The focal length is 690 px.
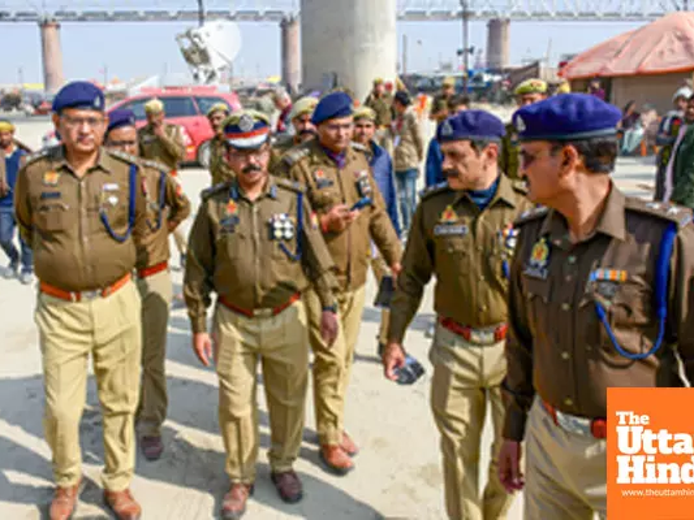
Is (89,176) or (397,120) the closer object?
(89,176)

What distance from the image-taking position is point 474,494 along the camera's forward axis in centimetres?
310

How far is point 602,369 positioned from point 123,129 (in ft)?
12.6

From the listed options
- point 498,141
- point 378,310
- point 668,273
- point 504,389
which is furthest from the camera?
point 378,310

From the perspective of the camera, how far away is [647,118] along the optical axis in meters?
17.8

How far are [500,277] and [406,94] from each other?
6.86m

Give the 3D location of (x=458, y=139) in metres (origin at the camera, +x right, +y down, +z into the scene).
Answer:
(0.48, -0.52, 2.97)

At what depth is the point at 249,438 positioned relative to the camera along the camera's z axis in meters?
3.70

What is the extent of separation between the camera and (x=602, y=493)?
2064 millimetres

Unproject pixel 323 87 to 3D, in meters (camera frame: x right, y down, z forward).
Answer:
(-0.64, -4.74, 19.05)

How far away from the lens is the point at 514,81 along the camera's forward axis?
41378 millimetres

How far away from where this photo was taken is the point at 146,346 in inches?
173

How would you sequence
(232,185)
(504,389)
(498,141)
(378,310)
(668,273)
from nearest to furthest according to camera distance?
(668,273) < (504,389) < (498,141) < (232,185) < (378,310)

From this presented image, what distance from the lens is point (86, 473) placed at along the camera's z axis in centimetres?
411

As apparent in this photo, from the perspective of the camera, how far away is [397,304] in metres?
3.17

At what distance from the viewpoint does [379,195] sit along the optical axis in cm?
438

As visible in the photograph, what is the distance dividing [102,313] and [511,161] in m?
4.04

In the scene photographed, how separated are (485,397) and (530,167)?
54.5 inches

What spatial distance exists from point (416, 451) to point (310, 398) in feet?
3.71

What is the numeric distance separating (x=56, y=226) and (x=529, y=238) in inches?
91.6

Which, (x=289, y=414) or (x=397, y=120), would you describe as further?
(x=397, y=120)

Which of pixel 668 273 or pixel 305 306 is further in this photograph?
pixel 305 306

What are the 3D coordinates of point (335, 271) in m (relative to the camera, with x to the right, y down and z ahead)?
(-0.07, 0.07, 4.17)
